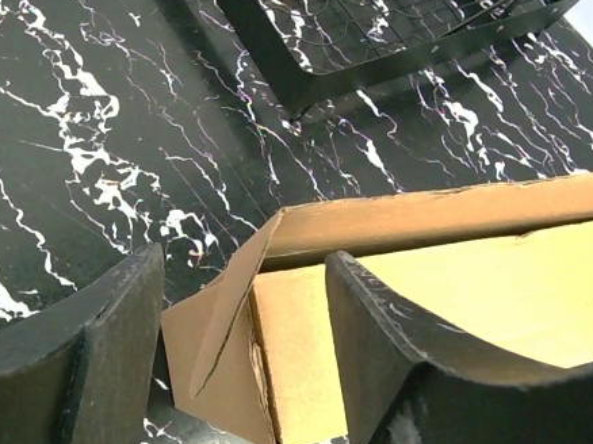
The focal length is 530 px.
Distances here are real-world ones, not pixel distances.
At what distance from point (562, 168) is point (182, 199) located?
0.395 metres

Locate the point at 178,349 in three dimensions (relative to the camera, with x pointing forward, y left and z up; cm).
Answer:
(30.9, 7.0, -7.5)

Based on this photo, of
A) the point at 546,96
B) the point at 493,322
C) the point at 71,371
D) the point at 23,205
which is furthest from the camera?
the point at 546,96

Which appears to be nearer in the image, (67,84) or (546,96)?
(67,84)

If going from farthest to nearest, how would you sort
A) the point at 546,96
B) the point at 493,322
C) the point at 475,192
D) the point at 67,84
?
the point at 546,96 → the point at 67,84 → the point at 493,322 → the point at 475,192

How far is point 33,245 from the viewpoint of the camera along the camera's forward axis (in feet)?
1.138

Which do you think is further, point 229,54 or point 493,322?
point 229,54

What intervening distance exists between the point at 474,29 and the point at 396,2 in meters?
0.120

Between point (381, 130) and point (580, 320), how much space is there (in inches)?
11.28

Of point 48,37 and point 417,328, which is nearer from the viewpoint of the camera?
point 417,328

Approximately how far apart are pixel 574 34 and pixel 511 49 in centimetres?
11.8

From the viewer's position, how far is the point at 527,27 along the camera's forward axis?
0.581 m

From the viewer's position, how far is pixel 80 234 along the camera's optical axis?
1.185ft

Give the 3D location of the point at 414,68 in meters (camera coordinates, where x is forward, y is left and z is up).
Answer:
(0.504, -0.112, 0.146)

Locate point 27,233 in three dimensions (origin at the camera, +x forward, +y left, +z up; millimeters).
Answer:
(349, 185, -8)

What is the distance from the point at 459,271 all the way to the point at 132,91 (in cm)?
30.9

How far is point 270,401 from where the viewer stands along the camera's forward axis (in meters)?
0.182

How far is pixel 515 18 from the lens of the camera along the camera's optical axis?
0.524m

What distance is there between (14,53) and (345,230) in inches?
13.76

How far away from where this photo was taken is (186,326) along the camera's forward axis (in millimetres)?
281

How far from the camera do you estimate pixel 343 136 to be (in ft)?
1.566

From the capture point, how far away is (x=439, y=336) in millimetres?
92

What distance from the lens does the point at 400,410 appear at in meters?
0.089
